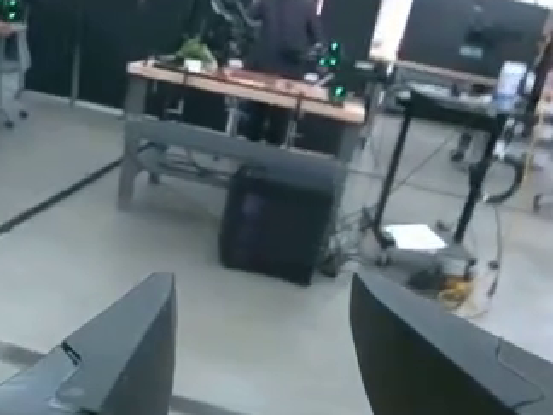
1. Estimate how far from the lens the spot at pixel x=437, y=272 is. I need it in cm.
332.6 cm
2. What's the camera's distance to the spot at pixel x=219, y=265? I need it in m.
2.817 m
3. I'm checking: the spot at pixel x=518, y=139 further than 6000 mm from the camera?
no
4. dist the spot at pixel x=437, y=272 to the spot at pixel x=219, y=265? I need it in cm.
133.0 cm
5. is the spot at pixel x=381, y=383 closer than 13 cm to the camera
yes
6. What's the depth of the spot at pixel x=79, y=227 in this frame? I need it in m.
2.845 m
